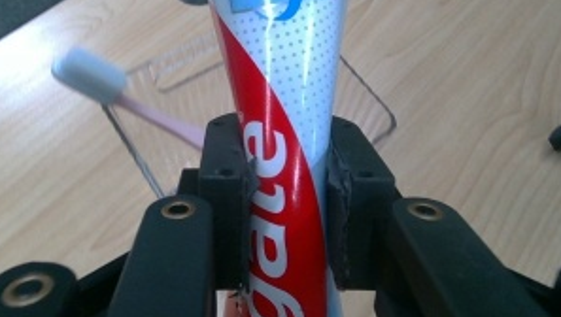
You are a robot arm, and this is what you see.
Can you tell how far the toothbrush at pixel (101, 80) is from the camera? 16.0 centimetres
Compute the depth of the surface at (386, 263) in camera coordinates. 8.2 centimetres
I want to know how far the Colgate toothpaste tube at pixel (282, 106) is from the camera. 8.5 centimetres
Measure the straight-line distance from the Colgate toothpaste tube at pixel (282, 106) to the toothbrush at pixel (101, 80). 10.6 centimetres
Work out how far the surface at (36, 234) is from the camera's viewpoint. 25.8 centimetres
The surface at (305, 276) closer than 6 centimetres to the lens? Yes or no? no
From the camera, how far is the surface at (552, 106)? 34.1 centimetres
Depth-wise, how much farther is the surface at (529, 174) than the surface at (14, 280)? 24.9 centimetres
